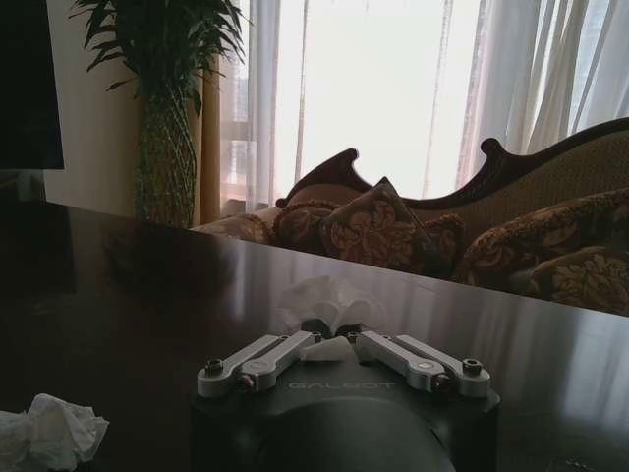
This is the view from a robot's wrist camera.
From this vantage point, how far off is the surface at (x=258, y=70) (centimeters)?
It's roughly 235.1 cm from the lens.
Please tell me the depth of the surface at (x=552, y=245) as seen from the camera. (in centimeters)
Close to 113.5 cm.
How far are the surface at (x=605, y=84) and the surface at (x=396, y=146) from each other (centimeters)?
approx 95.7 cm
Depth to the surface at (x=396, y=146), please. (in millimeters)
About 2110 mm from the camera.
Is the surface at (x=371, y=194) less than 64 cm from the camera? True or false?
False.
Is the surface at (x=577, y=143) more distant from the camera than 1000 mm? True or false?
True.
